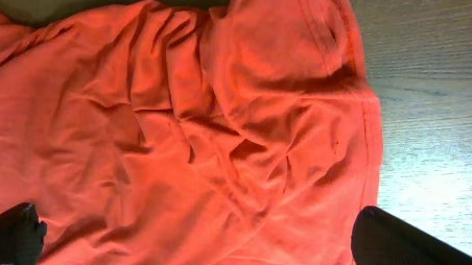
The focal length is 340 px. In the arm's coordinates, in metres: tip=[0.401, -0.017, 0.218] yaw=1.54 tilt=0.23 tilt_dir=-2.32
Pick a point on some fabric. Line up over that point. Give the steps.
Fabric: at (174, 122)
Spot straight below the gripper: (239, 76)
Offset right in the image ≈ -0.059 m
Offset up in the image ≈ -0.047 m
Image right, in the arm's axes = (cos(yaw), sin(yaw)) = (cos(1.54), sin(1.54)) = (0.031, 1.000)
Image up, in the arm's axes = (-sin(yaw), cos(yaw)) = (-1.000, 0.031)
Move = offset right · image right + offset up · image up = -0.059 · (0.031, 1.000) + (-0.047) · (-1.000, 0.031) = (0.045, -0.060) m
Goal = tip + move = (0.401, -0.017) + (0.045, -0.060) = (0.446, -0.077) m
Length of the move = √(0.045² + (-0.060)²) = 0.075 m
Lined up already (within 0.02 m)? 0.075 ≥ 0.02, so no
